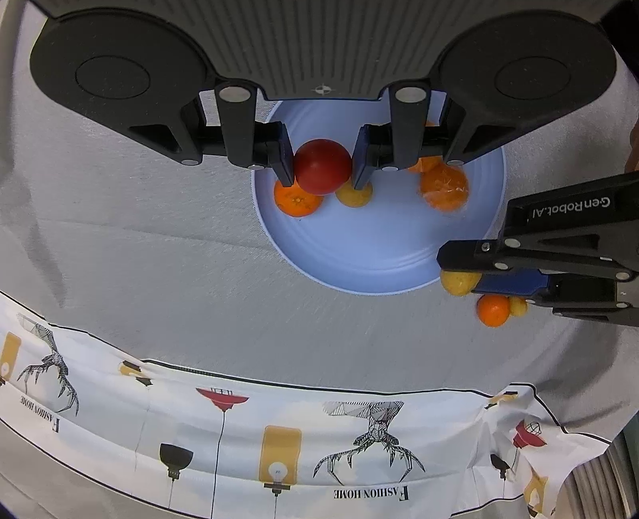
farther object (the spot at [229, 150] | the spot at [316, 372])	The spot at [316, 372].
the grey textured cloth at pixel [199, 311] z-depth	309 mm.
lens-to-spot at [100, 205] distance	241 mm.
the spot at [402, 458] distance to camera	418 mm.
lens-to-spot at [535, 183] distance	226 mm.
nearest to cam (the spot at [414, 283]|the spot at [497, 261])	The spot at [497, 261].
